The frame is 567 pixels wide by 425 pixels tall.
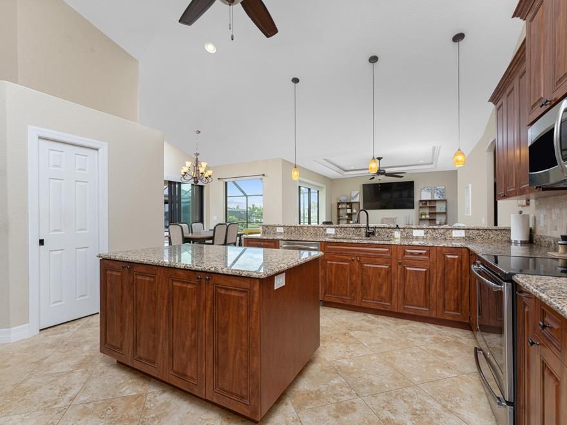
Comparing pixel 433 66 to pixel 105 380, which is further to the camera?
pixel 433 66

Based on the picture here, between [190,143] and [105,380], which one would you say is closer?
[105,380]

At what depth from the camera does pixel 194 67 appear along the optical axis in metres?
4.27

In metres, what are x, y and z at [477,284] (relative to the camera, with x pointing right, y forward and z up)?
(1.41, 1.95, -0.53)

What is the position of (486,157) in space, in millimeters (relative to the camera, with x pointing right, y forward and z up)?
(3521, 4672, 954)

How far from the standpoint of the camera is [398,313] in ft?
9.70

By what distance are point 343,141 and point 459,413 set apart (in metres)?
5.47

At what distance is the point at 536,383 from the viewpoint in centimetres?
112

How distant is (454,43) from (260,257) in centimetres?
369

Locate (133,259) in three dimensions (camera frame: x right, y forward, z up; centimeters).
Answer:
(-102, 178, -32)

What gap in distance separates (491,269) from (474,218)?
5.11 metres

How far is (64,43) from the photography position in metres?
3.03

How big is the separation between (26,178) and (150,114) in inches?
132

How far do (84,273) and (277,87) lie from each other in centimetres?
393

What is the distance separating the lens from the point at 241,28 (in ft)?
11.4

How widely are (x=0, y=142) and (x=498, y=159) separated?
4737mm

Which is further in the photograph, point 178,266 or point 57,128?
point 57,128

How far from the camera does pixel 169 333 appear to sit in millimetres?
1675

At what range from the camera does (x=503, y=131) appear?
2.46 metres

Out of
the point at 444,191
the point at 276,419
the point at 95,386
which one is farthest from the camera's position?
the point at 444,191

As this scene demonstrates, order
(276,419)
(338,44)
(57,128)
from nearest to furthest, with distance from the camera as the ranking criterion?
1. (276,419)
2. (57,128)
3. (338,44)

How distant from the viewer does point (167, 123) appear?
5839mm

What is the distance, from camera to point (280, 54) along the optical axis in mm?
3847
